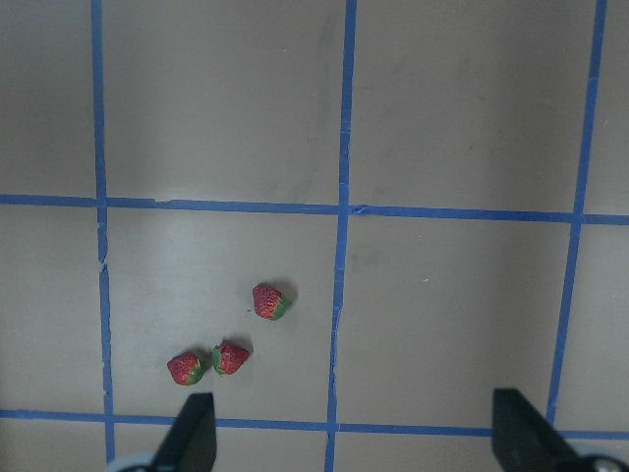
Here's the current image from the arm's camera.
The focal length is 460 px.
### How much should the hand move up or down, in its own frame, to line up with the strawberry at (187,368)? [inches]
down by 4.2

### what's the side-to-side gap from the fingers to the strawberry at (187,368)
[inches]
left by 5.7

